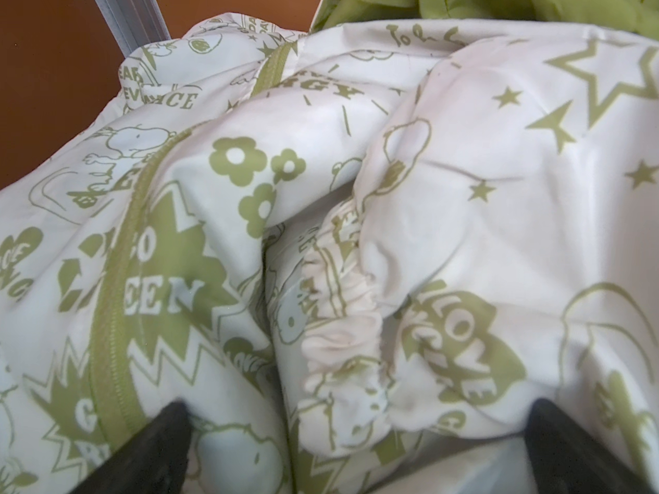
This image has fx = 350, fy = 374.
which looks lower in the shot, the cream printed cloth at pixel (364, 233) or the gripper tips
The gripper tips
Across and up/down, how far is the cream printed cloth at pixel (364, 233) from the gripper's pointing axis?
1 mm to the right; 44 mm up
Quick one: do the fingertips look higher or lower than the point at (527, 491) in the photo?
Higher
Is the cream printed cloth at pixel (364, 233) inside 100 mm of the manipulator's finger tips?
Yep
